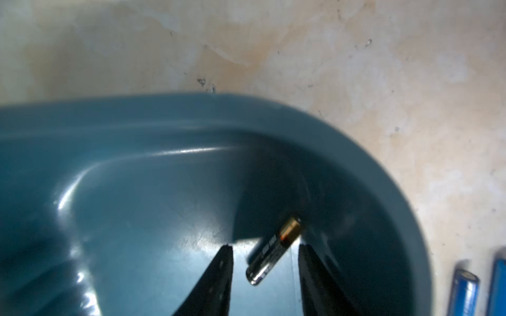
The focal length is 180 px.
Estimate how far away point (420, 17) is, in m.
0.09
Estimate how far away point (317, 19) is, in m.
0.09
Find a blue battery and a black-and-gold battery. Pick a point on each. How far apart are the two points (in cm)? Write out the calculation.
Blue battery: at (466, 281), depth ≈ 11.2 cm
Black-and-gold battery: at (278, 244), depth ≈ 10.5 cm
Offset in the image plane ≈ 12.2 cm
Depth offset = 11.2 − 10.5 = 0.7 cm
Total distance = √(offset in the image plane² + depth offset²) = √(12.2² + 0.7²) = 12.2 cm
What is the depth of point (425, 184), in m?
0.11
